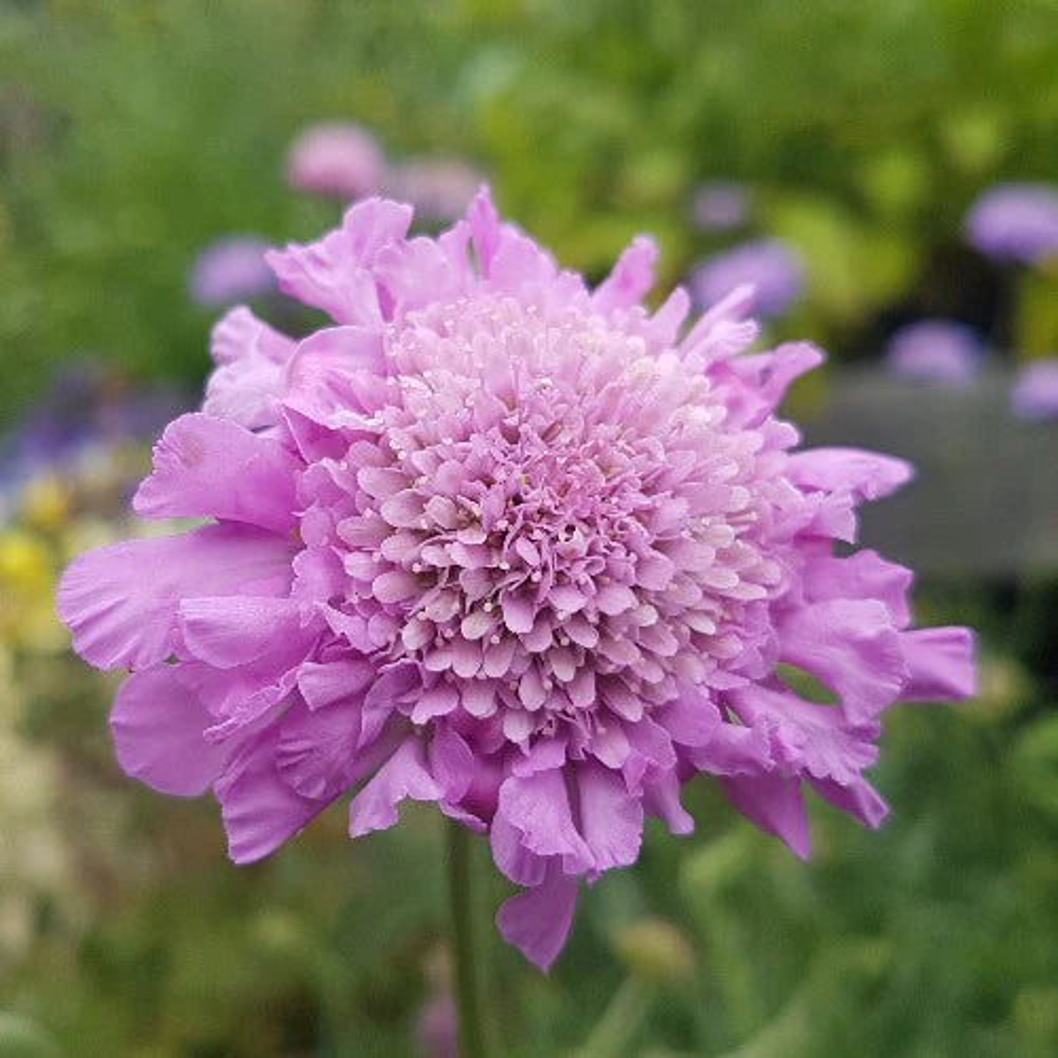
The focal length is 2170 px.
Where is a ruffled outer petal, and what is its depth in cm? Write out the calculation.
Location: (155, 597)
Opposite edges: (66, 625), (288, 540)
Span in pixels = √((288 - 66)² + (625 - 540)²) = 238 px
Real span ≈ 1.4 cm
Distance = focal length × real span / span in pixels = 2170 × 1.4 / 238 = 12.8 cm
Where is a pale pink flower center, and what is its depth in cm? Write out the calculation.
Location: (555, 517)
Opposite edges: (390, 331), (699, 678)
Span in pixels = √((699 - 390)² + (678 - 331)²) = 465 px
Real span ≈ 2.8 cm
Distance = focal length × real span / span in pixels = 2170 × 2.8 / 465 = 13.1 cm
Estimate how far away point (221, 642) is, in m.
0.124
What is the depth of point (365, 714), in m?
0.126
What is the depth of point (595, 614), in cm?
13.0
